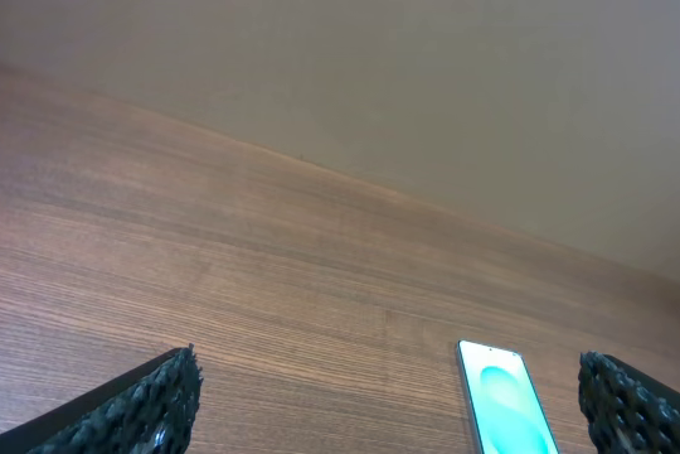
Input: Give me the side offset to the phone near (510, 423), measured from the fingertips. Use a full sentence.
Output: The side offset from the fingertips to the phone near (510, 423) works out to 9.1 cm to the right.
Input: Checking: how far is the phone near (510, 423) from my camera right now? Use a full sentence.
Output: Along the camera's viewing axis, the phone near (510, 423) is 32.4 cm out.
Input: In the end effector frame, what up/down move lines me up with the phone near (510, 423)? Use a full sentence.
Output: In the gripper's frame, the phone near (510, 423) sits relative to its pointing line, up or down, at 21.0 cm down.
